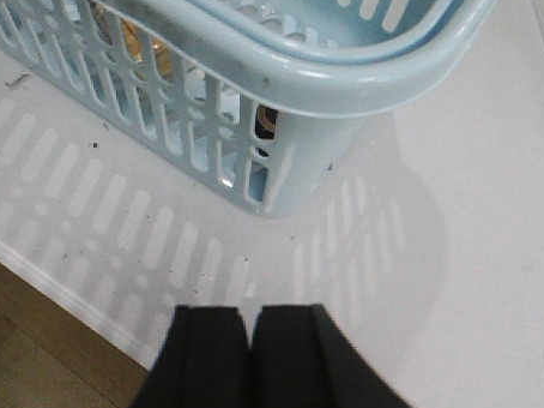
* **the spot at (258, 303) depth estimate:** 353 mm
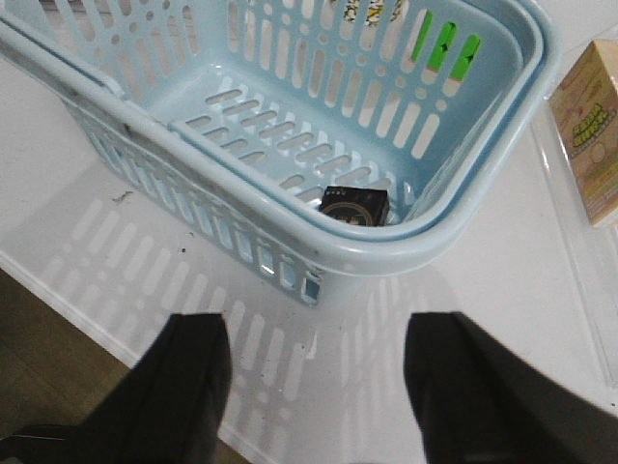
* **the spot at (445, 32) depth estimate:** 343 mm
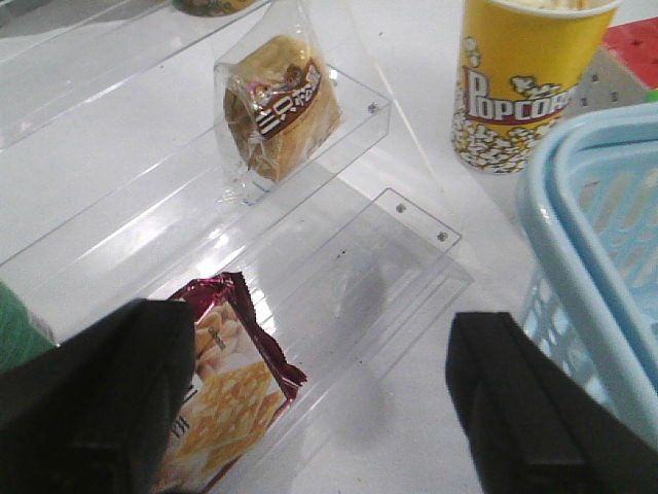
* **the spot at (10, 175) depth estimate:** 514 mm
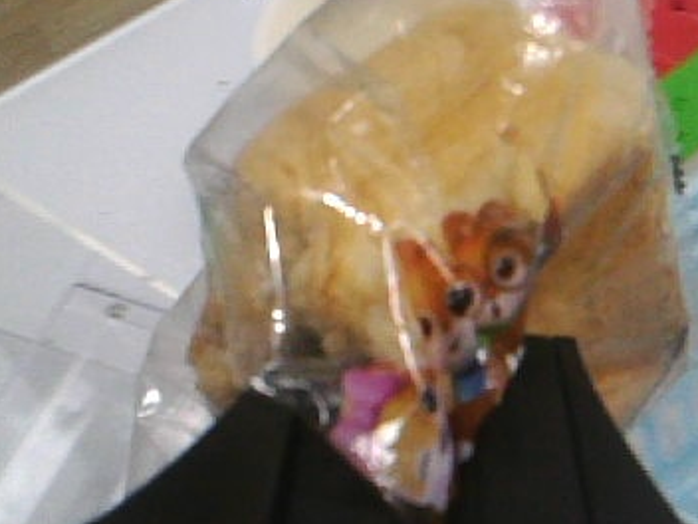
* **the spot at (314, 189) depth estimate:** 101 mm
